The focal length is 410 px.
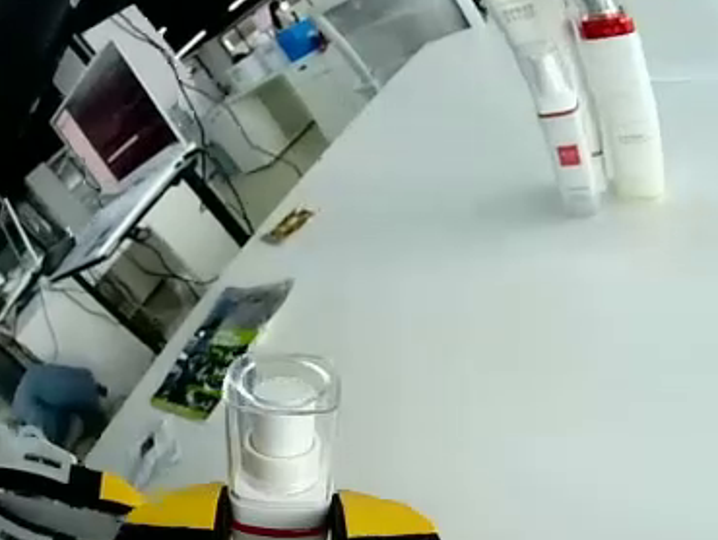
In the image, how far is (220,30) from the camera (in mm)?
4612

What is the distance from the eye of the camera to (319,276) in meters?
0.378

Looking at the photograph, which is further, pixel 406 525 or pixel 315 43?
pixel 315 43

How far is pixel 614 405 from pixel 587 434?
2.0 centimetres

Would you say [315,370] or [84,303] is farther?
[84,303]

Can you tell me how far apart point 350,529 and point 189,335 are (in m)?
0.386

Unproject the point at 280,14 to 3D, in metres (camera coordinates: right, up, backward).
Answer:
(-0.866, 3.400, -4.607)

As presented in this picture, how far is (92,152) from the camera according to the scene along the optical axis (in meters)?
0.692

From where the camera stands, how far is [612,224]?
246mm

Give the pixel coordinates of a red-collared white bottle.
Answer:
(620, 90)

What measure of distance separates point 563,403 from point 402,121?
0.499 metres

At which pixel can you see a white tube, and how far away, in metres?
(544, 68), 0.210 metres

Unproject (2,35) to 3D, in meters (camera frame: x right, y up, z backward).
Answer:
(-0.570, 0.430, -0.412)

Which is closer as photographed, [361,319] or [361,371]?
[361,371]

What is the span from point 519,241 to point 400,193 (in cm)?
16.7

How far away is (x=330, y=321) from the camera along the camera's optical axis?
319 millimetres

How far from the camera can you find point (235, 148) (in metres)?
3.629

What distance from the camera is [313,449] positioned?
0.300 feet

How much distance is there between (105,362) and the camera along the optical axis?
1427 millimetres
